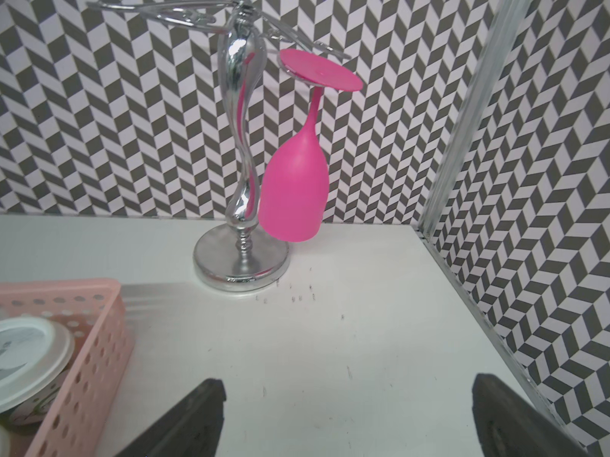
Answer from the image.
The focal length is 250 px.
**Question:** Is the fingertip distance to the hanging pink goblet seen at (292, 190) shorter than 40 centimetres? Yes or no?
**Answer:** Yes.

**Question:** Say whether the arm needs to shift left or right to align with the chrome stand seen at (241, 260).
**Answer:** Hmm, left.

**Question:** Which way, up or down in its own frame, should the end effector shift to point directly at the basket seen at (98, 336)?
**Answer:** In the gripper's frame, the vertical direction toward the basket seen at (98, 336) is down.

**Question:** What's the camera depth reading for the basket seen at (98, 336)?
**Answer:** Looks like 21 centimetres.

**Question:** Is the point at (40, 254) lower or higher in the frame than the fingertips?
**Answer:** The point at (40, 254) is higher in the frame.

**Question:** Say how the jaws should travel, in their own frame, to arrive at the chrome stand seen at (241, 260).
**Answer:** The gripper should go 15 centimetres left, 12 centimetres down and 28 centimetres forward.

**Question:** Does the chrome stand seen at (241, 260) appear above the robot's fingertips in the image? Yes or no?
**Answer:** Yes.

